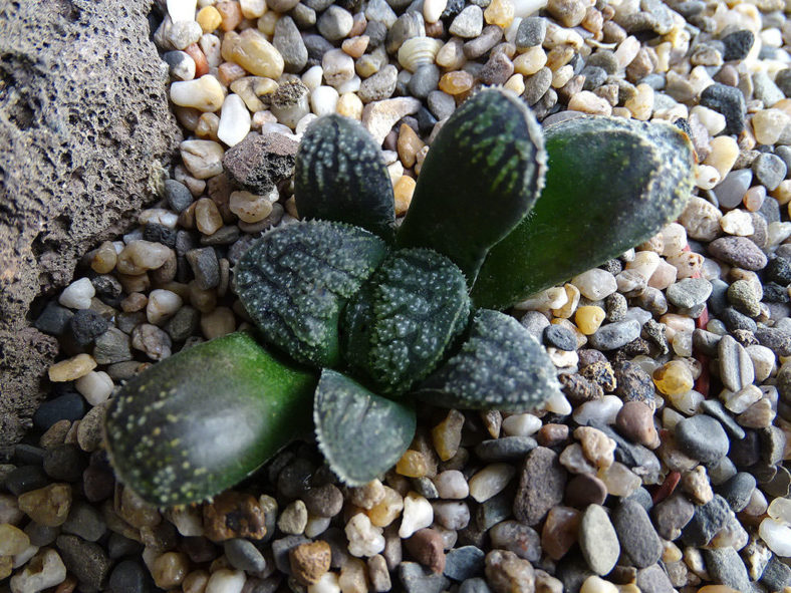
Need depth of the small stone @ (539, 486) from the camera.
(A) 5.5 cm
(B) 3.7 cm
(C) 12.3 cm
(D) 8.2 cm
(D) 8.2 cm
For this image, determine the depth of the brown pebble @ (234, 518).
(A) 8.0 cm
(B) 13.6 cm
(A) 8.0 cm
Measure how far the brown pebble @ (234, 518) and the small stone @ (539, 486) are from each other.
3.0 cm.
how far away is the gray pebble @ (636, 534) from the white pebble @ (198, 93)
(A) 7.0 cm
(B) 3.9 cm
(A) 7.0 cm
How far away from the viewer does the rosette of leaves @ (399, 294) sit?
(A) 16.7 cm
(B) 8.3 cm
(B) 8.3 cm
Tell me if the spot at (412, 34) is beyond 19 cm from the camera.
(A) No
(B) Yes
(A) No
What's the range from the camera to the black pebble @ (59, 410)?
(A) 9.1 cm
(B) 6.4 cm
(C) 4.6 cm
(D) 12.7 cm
(A) 9.1 cm
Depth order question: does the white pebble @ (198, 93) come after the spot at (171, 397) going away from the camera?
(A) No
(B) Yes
(B) Yes
